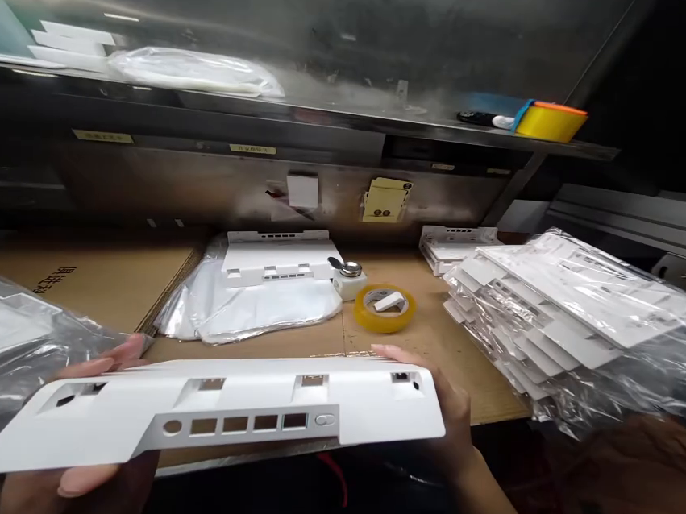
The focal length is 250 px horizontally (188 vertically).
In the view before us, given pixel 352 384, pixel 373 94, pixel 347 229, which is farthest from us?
pixel 347 229

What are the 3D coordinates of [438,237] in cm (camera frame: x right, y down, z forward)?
(25.5, -6.8, 64.1)

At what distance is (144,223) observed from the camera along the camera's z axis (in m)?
0.629

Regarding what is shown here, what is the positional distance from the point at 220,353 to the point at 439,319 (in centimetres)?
38.2

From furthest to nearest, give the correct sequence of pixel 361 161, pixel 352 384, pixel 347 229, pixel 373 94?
pixel 347 229 → pixel 361 161 → pixel 373 94 → pixel 352 384

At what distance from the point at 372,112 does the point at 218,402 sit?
0.555 m

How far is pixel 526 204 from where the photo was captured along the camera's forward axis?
74.5 cm

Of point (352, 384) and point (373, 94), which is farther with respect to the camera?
point (373, 94)

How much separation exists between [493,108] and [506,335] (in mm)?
530

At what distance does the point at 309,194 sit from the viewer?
546 millimetres

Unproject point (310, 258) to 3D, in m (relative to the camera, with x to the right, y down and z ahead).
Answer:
(-0.065, 0.003, 0.554)

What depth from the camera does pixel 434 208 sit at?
62.8cm

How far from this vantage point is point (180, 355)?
0.407m

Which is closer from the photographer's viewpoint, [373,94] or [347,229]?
[373,94]

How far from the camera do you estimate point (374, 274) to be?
1.995ft

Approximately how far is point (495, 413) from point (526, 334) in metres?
0.165

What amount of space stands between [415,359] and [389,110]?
521 mm

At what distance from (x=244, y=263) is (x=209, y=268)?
0.287 ft

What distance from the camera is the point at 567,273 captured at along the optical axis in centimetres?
33.1

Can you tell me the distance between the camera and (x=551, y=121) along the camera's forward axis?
1.126 ft

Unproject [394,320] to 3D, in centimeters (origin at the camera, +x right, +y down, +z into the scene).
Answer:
(9.5, 14.9, 44.3)

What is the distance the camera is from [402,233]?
0.683 meters
